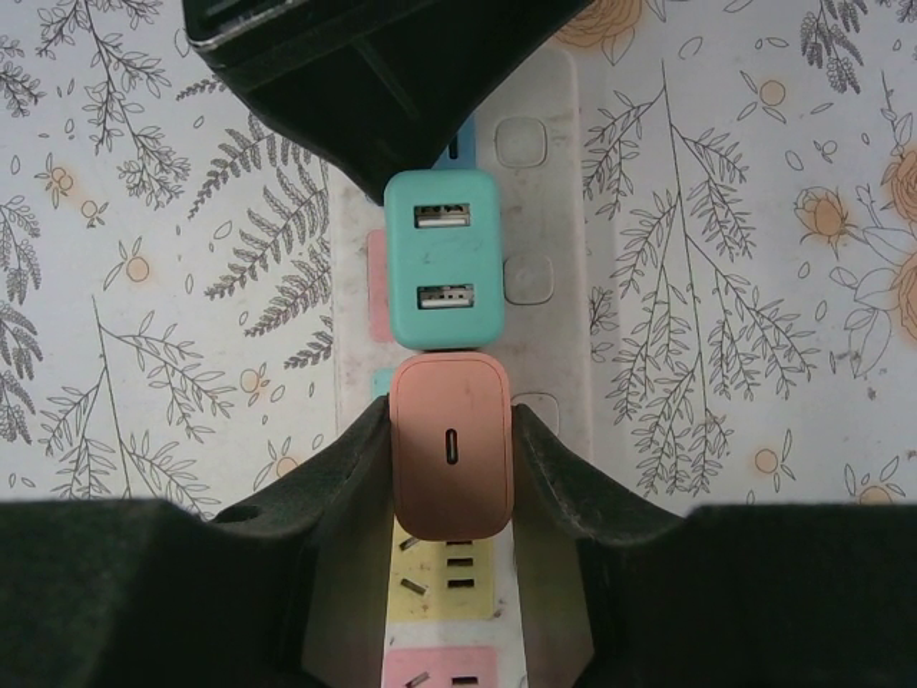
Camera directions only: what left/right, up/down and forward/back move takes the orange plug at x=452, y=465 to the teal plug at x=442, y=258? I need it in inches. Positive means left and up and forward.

[+0.1, +1.8, -0.1]

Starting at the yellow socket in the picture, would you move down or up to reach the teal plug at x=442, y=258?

up

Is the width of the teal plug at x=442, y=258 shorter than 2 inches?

yes

